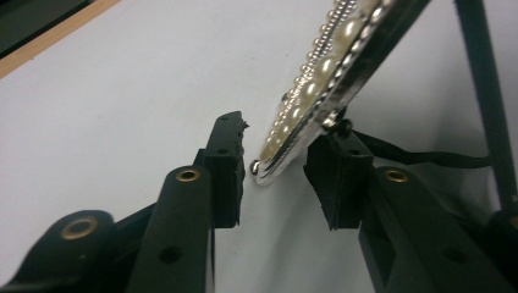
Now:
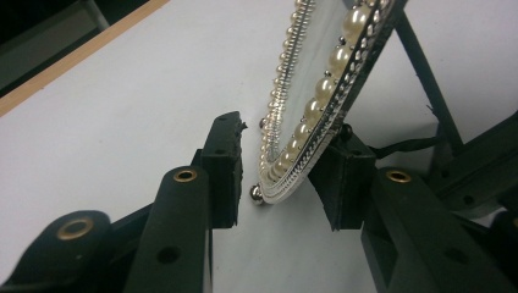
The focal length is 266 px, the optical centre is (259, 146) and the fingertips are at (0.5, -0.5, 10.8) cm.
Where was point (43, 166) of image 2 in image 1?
[36, 144]
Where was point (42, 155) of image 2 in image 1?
[34, 132]
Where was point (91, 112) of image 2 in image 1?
[86, 86]
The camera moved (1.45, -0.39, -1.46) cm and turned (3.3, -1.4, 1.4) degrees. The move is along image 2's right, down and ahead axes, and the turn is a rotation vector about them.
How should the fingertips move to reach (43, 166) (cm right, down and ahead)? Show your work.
Match in image 1: (36, 144)
Lens distortion: small
With the camera's turn undone = (36, 144) rotated by (-3.3, 1.4, -1.4) degrees = (47, 164)
Parallax in x = 47 − 43 = 4 px, too small to triangulate
Estimated depth ≈ 22.3 cm
Right of the camera ≈ -18.3 cm
Down from the camera ≈ 1.7 cm
From the fingertips = (right, down, depth) − fingertips = (-18.3, 1.7, 22.3) − (0.5, -0.5, 10.8) = (-18.8, 2.2, 11.5) cm
Would the fingertips close on that exact spot? no
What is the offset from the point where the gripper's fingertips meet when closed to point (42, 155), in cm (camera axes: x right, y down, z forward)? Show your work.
Match in image 1: (34, 132)
Lens distortion: small
With the camera's turn undone = (34, 132) rotated by (-3.3, 1.4, -1.4) degrees = (45, 153)
Parallax in x = 45 − 42 = 3 px, too small to triangulate
Estimated depth ≈ 23.3 cm
Right of the camera ≈ -19.2 cm
Down from the camera ≈ 0.8 cm
From the fingertips = (right, down, depth) − fingertips = (-19.2, 0.8, 23.3) − (0.5, -0.5, 10.8) = (-19.7, 1.3, 12.5) cm
Would the fingertips close on that exact spot? no
